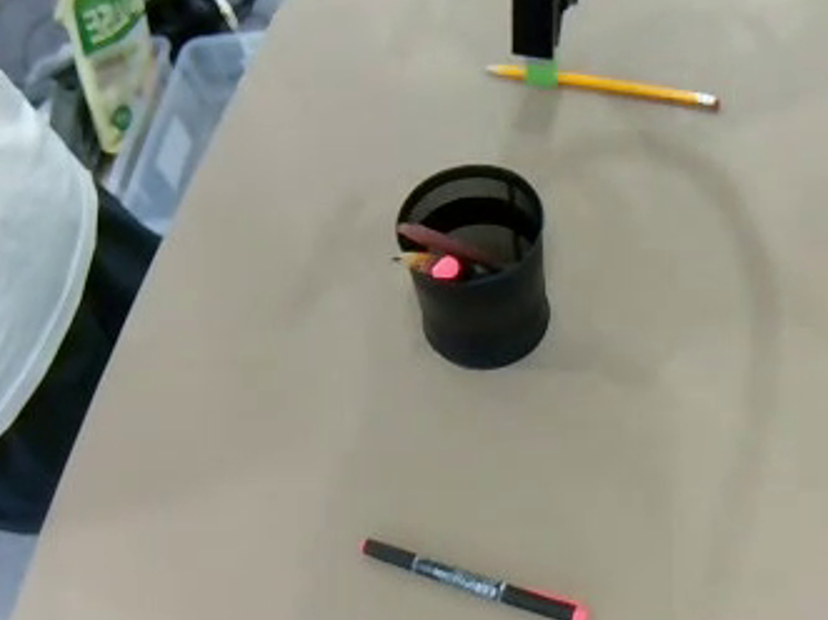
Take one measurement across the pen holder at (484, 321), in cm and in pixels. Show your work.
True size ≈ 12.4 cm
Opposite edges: (458, 167), (505, 364)
Size in pixels = √((505 - 458)² + (364 - 167)²) = 203 px
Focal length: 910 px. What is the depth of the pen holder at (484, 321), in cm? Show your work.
Distance = focal length · true size / size in pixels = 910 · 12.4 / 203 = 55.6 cm
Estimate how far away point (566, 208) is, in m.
0.61
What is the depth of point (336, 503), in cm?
54.7
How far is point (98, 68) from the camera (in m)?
1.71
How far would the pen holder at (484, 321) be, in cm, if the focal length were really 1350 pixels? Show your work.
Distance = focal length · true size / size in pixels = 1350 · 12.4 / 203 = 82.5 cm
